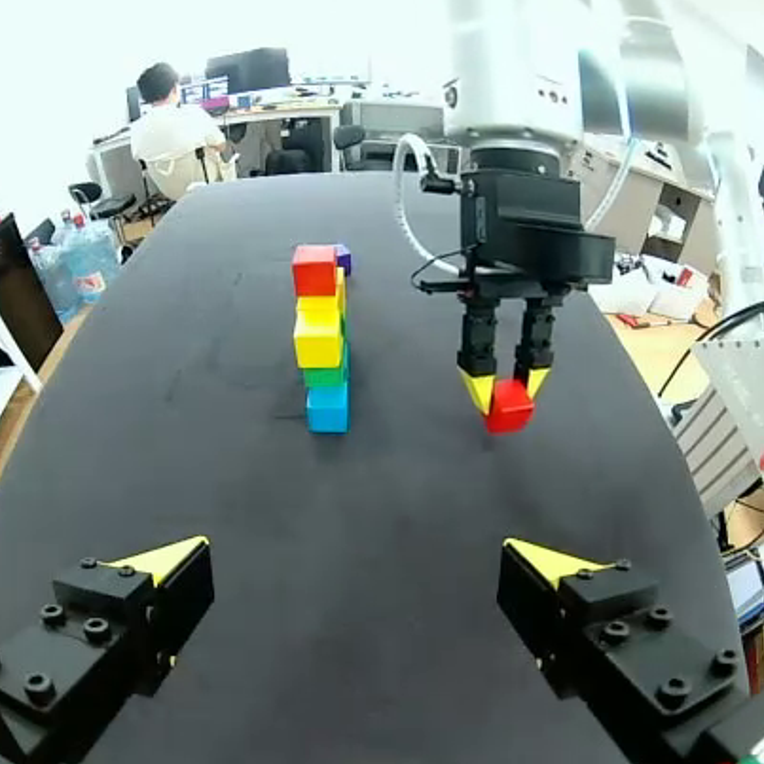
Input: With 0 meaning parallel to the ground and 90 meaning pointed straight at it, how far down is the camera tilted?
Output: 47°
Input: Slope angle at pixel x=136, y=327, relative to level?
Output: 0°
